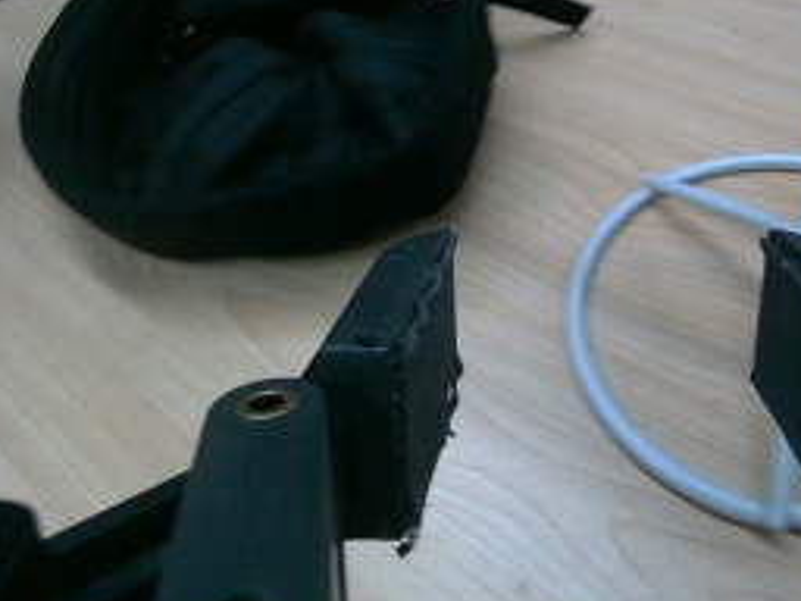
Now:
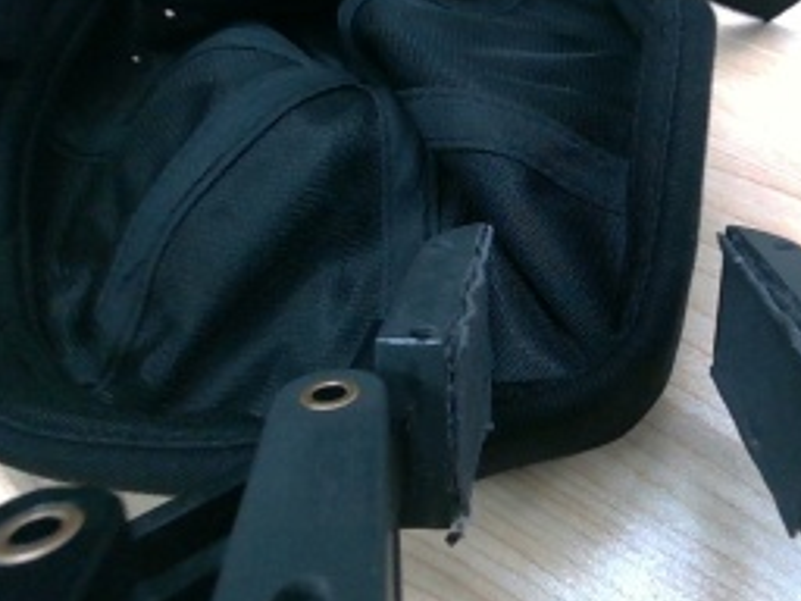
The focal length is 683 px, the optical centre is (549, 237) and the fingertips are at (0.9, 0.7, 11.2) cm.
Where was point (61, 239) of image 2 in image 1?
[123, 151]
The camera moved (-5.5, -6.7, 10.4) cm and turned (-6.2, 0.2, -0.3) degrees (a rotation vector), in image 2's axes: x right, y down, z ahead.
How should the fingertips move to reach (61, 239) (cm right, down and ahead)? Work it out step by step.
Same point in image 1: (123, 151)
Lens distortion: small
Without the rotation = (123, 151) rotated by (6.2, -0.2, 0.3) degrees = (112, 72)
Disparity in y = 72 - 239 = -167 px
Pixels from centre = 72 - 237 = -165 px
Depth = (focal length * move down - pixels from centre * move ahead) / disparity = (683 * (-6.7) - (-165) * 10.4) / (-167) = (-4576.1 - (-1716)) / (-167) = -2860.1 / (-167) = 17.1 cm
Right of the camera ≈ -12.4 cm
Down from the camera ≈ 0.1 cm
From the fingertips = (right, down, depth) - fingertips = (-12.4, 0.1, 17.1) - (0.9, 0.7, 11.2) = (-13.3, -0.6, 5.9) cm
Between the fingers? no
